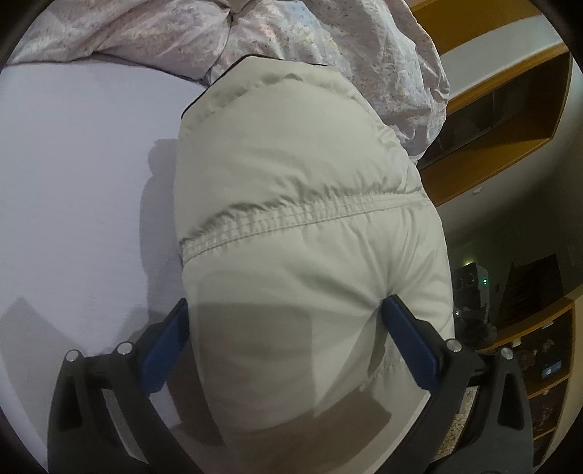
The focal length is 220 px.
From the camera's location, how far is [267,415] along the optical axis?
79 millimetres

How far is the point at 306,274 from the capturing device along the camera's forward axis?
92 mm

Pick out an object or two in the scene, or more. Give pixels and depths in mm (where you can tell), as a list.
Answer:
- bed sheet (80,190)
- puffy jacket (291,175): 94 mm
- crumpled floral duvet (291,32)

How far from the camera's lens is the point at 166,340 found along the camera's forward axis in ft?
0.251

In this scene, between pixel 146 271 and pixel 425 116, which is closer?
pixel 146 271

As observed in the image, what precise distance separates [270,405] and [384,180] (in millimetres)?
127

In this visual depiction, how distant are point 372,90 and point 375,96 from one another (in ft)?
0.037

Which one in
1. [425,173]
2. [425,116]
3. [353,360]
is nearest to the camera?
[353,360]

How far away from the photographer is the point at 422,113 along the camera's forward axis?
0.348m

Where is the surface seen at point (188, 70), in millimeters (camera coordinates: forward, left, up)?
(190, 120, 198)

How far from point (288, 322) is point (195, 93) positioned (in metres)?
0.253

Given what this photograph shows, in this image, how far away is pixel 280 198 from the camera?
9.4 centimetres

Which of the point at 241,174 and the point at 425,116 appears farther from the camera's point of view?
the point at 425,116

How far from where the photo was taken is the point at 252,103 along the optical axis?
100 millimetres

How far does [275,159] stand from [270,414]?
11.7cm

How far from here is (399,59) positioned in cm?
24.1

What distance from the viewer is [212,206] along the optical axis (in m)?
0.094

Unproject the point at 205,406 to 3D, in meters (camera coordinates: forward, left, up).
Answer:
(0.097, 0.050, -0.099)
